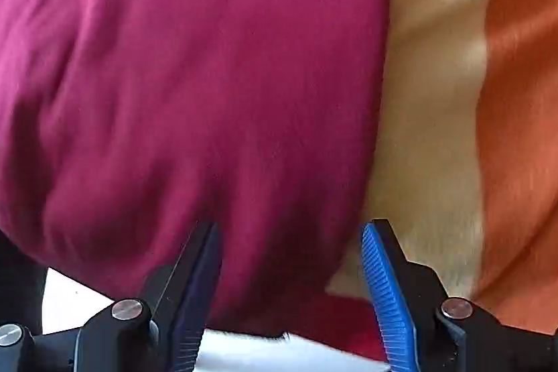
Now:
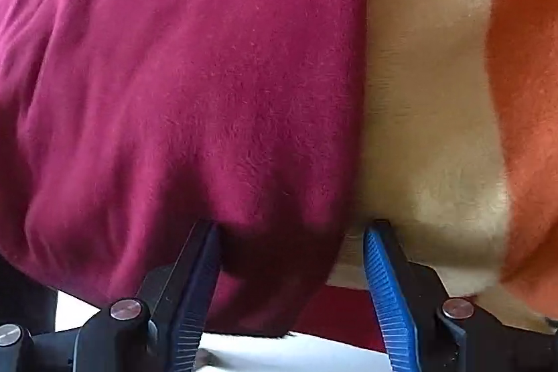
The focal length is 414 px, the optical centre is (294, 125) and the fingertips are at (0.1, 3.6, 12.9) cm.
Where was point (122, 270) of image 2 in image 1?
[142, 269]
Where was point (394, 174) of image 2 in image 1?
[391, 206]
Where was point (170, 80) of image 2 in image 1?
[201, 104]
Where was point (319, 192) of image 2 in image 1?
[332, 216]
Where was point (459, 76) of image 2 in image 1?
[452, 129]
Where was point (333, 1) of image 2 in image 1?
[354, 58]
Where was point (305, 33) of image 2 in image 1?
[329, 83]
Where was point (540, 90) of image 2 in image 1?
[518, 144]
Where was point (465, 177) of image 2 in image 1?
[449, 212]
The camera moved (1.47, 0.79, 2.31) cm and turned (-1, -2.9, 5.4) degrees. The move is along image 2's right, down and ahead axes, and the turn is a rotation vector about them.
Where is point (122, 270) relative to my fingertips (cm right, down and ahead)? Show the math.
Match in image 1: (142, 269)
Lens distortion: significant, but it mostly cancels in the depth
With the camera's turn undone = (142, 269) rotated by (1, 2.9, -5.4) degrees = (180, 271)
Shift in x = 180 - 122 = 58 px
Pixels from centre = 180 - 294 = -114 px
Depth = (focal length * move right - pixels from centre * move ahead) / shift = (414 * 1.47 - (-114) * 2.31) / 58 = (608.58 - (-263.34)) / 58 = 871.92 / 58 = 15.0 cm
Right of the camera ≈ -6.9 cm
Down from the camera ≈ 5.9 cm
Offset = (right, down, depth) - fingertips = (-6.9, 5.9, 15.0) - (0.1, 3.6, 12.9) = (-7.0, 2.3, 2.1) cm
Would the fingertips close on that exact spot? no
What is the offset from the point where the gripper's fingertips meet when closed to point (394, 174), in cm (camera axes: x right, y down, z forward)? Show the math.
Match in image 1: (391, 206)
Lens distortion: small
With the camera's turn undone = (391, 206) rotated by (1, 2.9, -5.4) degrees = (420, 189)
Shift in x = 420 - 394 = 26 px
Pixels from centre = 420 - 294 = 126 px
Depth = (focal length * move right - pixels from centre * move ahead) / shift = (414 * 1.47 - 126 * 2.31) / 26 = (608.58 - 291.06) / 26 = 317.52 / 26 = 12.2 cm
Right of the camera = (x - centre x) * depth / focal length = (394 - 294) * 12.2 / 414 = 2.9 cm
Down from the camera = (y - centre y) * depth / focal length = (174 - 125) * 12.2 / 414 = 1.4 cm
Offset = (right, down, depth) - fingertips = (2.9, 1.4, 12.2) - (0.1, 3.6, 12.9) = (2.8, -2.2, -0.7) cm
Would the fingertips close on that exact spot? no
